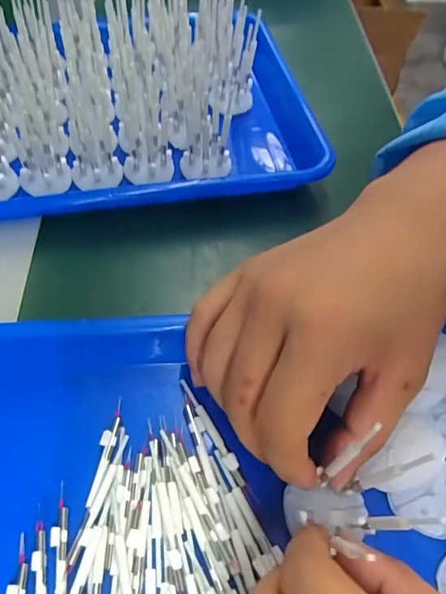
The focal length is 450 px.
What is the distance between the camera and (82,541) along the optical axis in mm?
199

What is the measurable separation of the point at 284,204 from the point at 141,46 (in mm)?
190

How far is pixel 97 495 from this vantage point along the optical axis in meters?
0.214

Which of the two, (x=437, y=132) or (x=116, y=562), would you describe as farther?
(x=437, y=132)

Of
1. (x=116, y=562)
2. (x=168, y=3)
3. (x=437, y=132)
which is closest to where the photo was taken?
(x=116, y=562)

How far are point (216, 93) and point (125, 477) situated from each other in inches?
12.62

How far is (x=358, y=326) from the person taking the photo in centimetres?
18.7

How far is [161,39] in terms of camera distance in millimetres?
400

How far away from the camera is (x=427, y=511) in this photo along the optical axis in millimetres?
224

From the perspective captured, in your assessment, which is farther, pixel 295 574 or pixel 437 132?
pixel 437 132

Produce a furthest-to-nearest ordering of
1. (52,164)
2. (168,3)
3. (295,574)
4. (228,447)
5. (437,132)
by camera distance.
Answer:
(168,3), (52,164), (437,132), (228,447), (295,574)

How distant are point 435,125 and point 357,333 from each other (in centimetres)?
15.8

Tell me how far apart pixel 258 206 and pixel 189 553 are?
0.247 meters

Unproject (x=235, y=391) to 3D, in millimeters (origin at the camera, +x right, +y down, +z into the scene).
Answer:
(5, 43, 205)

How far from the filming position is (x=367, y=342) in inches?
7.47

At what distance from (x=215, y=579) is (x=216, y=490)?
0.129 ft

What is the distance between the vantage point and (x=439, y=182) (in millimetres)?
247

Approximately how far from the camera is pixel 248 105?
1.340 feet

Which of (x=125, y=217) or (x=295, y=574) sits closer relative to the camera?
(x=295, y=574)

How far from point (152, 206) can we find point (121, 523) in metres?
0.224

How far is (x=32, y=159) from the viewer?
12.86 inches

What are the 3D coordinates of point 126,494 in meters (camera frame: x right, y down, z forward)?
(-0.048, 0.098, 0.215)

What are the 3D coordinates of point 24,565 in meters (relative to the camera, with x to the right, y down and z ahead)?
(-0.091, 0.124, 0.193)
